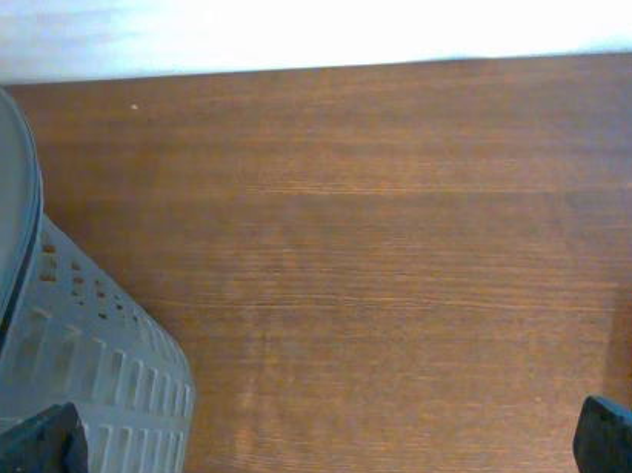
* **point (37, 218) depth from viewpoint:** 16 cm.
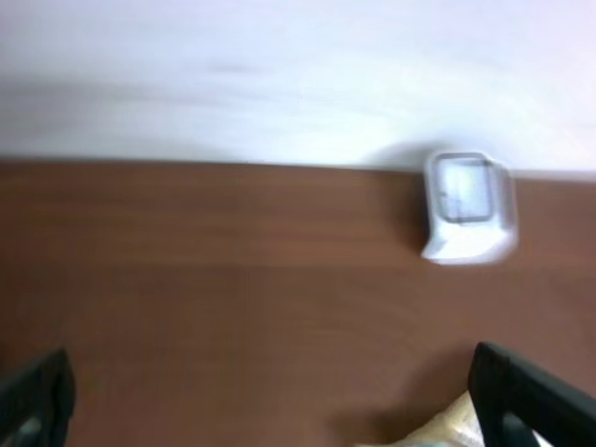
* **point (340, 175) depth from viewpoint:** 57 cm.
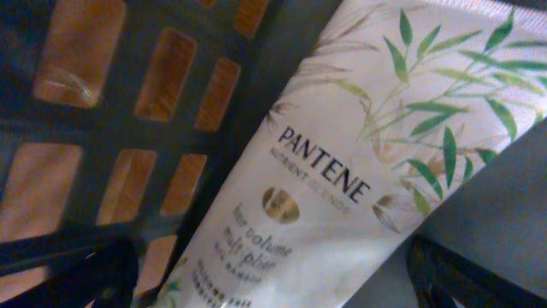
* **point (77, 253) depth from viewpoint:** 8 cm.
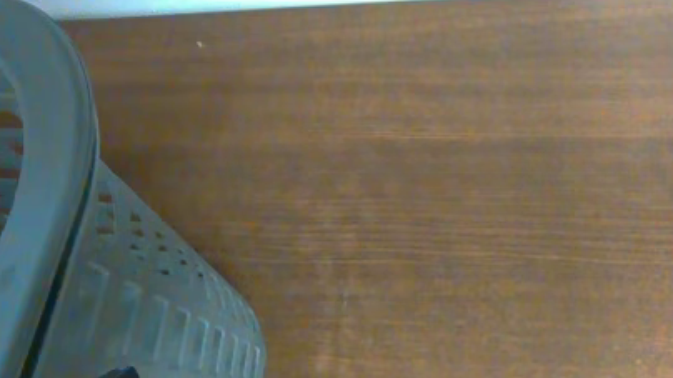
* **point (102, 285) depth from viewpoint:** 20 cm.
